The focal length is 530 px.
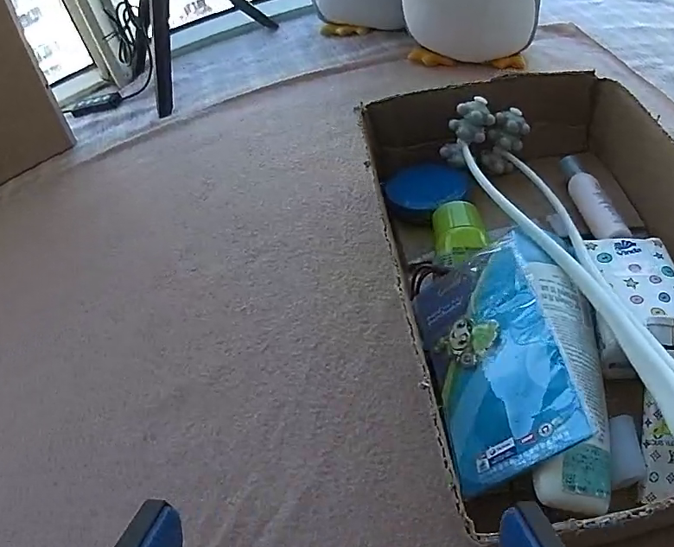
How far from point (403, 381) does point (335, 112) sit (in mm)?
261

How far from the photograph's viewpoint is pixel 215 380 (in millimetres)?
283

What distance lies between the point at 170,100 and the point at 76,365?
303 mm

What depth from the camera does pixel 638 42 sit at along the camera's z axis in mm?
468

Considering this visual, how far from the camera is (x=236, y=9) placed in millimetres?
618

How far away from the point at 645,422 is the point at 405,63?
39.0 centimetres

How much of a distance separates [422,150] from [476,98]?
5.3cm

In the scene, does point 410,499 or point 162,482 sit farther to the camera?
point 162,482

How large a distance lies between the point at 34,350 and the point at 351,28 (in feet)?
1.468

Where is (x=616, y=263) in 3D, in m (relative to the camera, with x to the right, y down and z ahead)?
(0.140, -0.010, 0.243)

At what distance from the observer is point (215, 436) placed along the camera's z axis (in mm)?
260

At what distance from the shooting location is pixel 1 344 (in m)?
0.345

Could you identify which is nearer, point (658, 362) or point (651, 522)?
point (651, 522)

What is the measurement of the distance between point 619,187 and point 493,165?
0.085 m

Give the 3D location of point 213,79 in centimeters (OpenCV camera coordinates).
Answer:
(-13.0, -21.4, 54.1)

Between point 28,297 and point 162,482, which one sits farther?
point 28,297

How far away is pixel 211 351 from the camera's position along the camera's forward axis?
296mm

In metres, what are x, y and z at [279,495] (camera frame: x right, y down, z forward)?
(-0.027, 0.103, 0.232)

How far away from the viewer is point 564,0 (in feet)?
1.824

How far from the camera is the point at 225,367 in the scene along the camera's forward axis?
0.287 m

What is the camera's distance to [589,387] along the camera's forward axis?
19.4 cm

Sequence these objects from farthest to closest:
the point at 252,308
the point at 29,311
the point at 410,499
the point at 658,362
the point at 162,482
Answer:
1. the point at 29,311
2. the point at 252,308
3. the point at 162,482
4. the point at 410,499
5. the point at 658,362

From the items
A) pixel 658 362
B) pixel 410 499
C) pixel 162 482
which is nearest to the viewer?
pixel 658 362
